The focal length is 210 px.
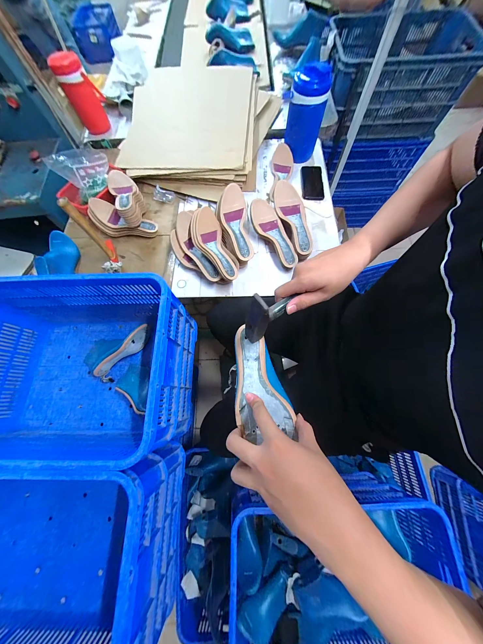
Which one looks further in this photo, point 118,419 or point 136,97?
point 136,97

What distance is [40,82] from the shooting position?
80.0cm

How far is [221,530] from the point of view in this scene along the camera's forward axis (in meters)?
0.832

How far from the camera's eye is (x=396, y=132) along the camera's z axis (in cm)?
111.7

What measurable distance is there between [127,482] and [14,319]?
72.0 centimetres

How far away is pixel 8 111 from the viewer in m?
0.849

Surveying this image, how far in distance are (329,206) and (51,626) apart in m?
1.459

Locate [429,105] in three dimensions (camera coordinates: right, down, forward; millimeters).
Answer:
(918, -1056, 1025)

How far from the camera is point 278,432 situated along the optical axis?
0.808ft

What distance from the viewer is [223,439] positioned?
0.704 meters

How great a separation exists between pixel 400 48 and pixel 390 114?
1.203ft

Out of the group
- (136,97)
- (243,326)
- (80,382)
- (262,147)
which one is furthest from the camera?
(136,97)

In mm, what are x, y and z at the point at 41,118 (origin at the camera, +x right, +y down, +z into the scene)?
(-837, -852, 879)

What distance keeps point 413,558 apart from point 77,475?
1.050 m

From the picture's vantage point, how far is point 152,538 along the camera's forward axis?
45.2 centimetres

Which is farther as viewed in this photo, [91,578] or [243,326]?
[91,578]

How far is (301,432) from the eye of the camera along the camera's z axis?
28.2 centimetres

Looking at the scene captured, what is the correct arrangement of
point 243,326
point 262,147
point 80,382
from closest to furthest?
point 243,326
point 80,382
point 262,147

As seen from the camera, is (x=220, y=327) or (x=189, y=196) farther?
(x=189, y=196)

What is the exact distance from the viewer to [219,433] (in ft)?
2.338

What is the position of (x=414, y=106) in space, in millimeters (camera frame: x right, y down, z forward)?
(843, -1053, 1023)

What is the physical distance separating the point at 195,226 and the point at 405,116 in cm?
129.3

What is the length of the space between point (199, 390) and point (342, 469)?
34.13 inches
